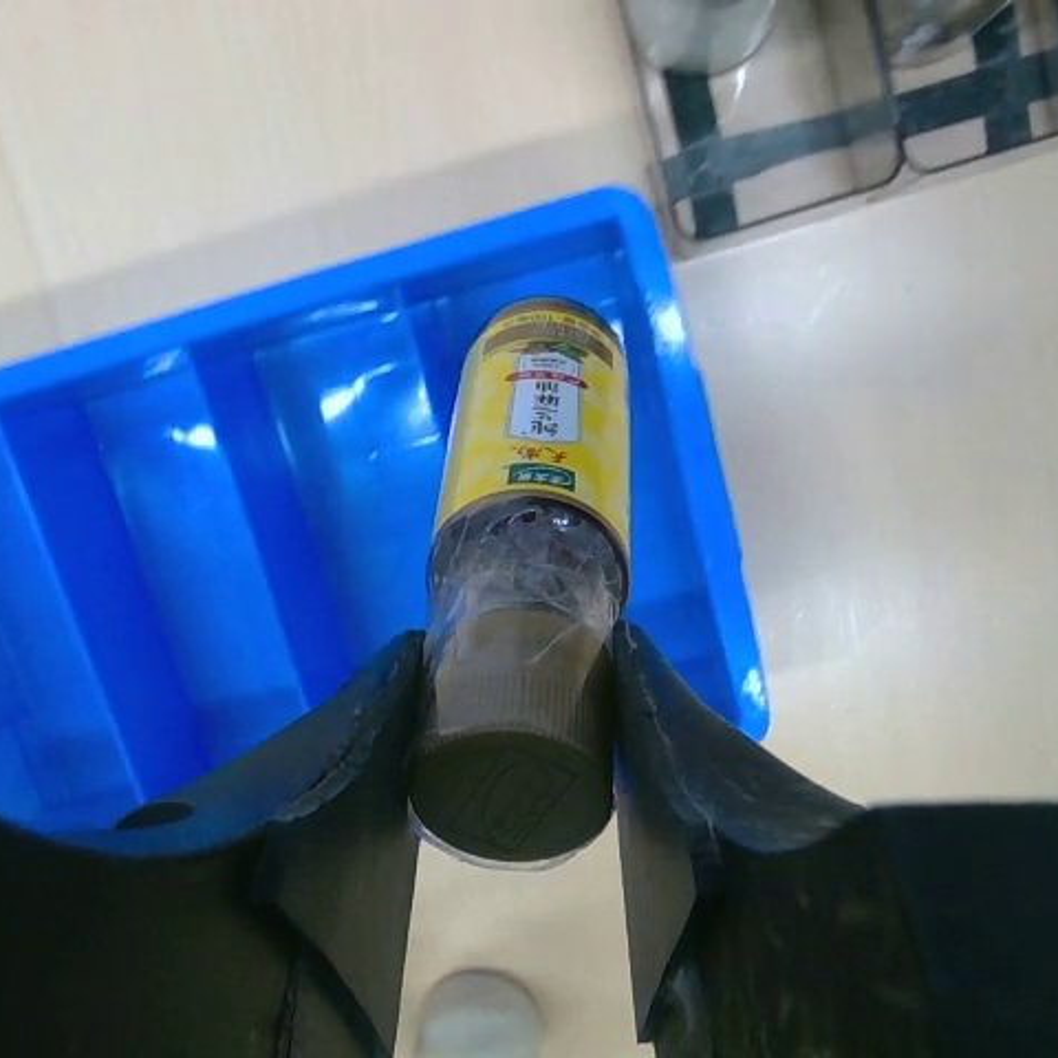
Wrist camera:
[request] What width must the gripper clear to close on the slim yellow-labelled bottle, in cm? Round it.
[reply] I'd estimate 3 centimeters.
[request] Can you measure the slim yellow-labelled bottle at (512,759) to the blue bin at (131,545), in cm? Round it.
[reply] Roughly 33 centimeters.
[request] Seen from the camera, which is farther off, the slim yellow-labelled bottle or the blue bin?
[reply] The blue bin, I'd say.
